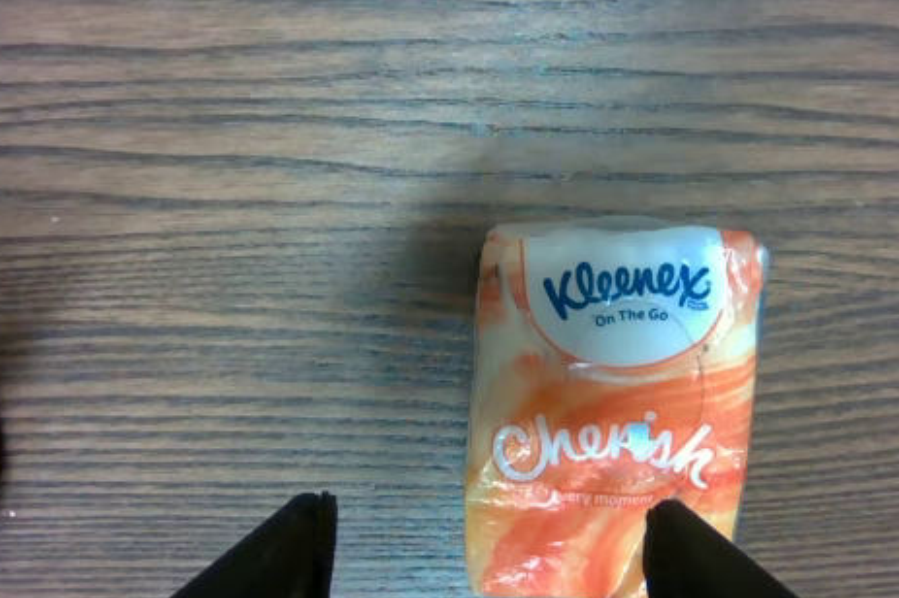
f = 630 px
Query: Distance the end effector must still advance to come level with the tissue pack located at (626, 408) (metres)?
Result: approx. 0.026 m
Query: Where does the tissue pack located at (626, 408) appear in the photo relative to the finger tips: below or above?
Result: above
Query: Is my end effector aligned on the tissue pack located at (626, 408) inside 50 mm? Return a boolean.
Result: true
